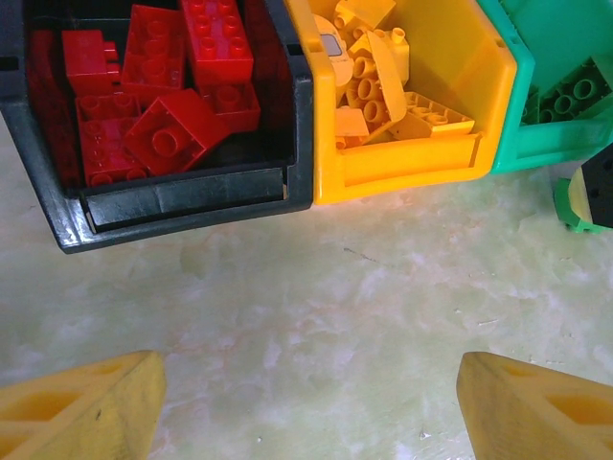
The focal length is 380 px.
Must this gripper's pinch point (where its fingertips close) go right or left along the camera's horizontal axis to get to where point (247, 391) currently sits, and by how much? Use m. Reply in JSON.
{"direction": "left", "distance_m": 0.030}

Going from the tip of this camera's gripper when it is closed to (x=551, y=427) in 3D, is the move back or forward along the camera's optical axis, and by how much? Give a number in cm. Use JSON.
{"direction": "back", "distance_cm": 3.6}

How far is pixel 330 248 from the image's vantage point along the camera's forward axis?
0.226 meters

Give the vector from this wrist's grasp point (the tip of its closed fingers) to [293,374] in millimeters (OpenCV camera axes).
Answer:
(-8, 45, 99)

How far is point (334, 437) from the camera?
0.613ft

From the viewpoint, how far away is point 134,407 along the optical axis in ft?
0.259

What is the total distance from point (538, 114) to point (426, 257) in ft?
0.494

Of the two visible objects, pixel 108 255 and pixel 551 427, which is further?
pixel 108 255

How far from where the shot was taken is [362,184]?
0.205 meters

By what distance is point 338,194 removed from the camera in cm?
20.0

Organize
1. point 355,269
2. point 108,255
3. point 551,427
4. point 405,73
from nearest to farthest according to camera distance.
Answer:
point 551,427 → point 108,255 → point 355,269 → point 405,73

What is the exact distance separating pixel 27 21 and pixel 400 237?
8.46 inches

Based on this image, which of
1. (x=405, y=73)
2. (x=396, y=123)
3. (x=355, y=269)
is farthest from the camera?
(x=405, y=73)

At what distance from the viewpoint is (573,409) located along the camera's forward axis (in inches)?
2.74

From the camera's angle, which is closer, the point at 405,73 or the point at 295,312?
the point at 295,312

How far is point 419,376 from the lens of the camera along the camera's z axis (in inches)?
8.22

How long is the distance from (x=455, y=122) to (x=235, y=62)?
141 millimetres

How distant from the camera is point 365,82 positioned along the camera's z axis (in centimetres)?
24.0

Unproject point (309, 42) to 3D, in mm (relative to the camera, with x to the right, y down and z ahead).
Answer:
(2, -88, 176)

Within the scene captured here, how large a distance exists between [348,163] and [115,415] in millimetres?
156

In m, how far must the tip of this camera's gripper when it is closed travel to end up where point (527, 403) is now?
0.048

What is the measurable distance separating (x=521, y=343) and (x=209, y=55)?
0.819 feet

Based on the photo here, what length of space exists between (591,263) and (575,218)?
36mm

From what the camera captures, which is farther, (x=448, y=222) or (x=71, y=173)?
(x=448, y=222)

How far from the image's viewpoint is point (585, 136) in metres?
0.261

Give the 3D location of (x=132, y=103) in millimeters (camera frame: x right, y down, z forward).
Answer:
(-94, -68, 202)

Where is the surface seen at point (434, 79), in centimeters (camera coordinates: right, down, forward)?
(8.7, -10.2, 25.4)
